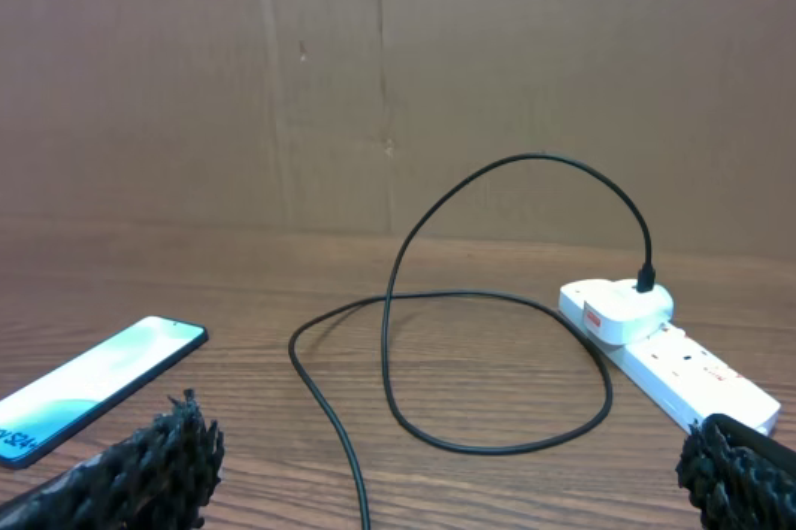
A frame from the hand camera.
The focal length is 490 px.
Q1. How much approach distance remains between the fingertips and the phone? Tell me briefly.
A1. Approx. 206 mm.

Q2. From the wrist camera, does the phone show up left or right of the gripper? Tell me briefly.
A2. Confirmed: left.

